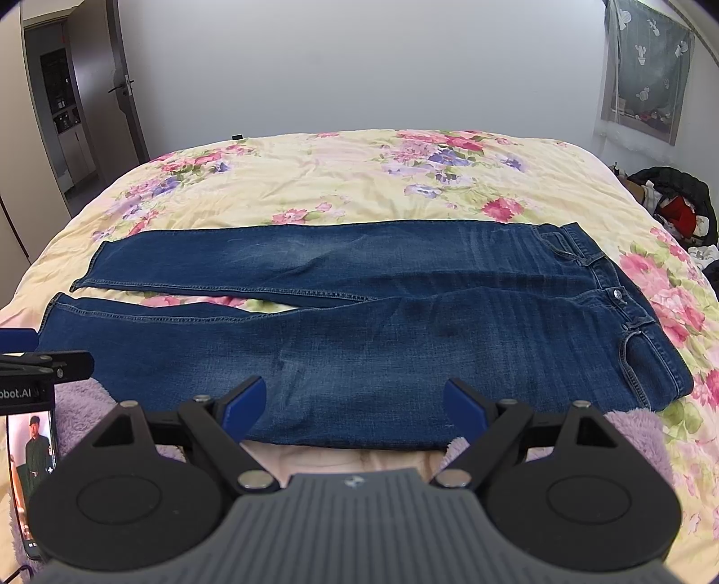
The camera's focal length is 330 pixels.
Query: How far is point (x=503, y=357) from where the picture was taken? Roughly is fine.
Result: Approx. 343 mm
Query: Point (x=298, y=81) — depth? Roughly is fine.
Result: Approx. 1752 mm
Query: distance camera point (x=270, y=300)
Roughly is fine.
Result: Approx. 463 mm
Query: what's the gap in depth from point (x=493, y=394) to point (x=229, y=362)
Roughly is fine.
Result: Approx. 59 mm
Query: nearer the camera? point (x=539, y=483) or point (x=326, y=443)
Result: Point (x=539, y=483)
Query: I'm wondering how far point (x=326, y=443) is from point (x=493, y=394). Roughly is fine.
Result: Approx. 180 mm
Query: If you stretched a string from point (x=503, y=357) straight to point (x=298, y=81), how long would it be? Roughly is fine.
Result: Approx. 2078 mm
